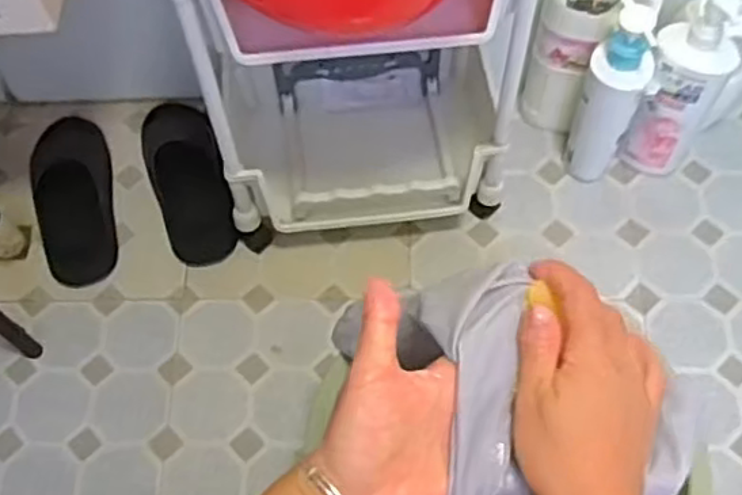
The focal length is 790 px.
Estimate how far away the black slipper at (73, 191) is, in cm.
105.8
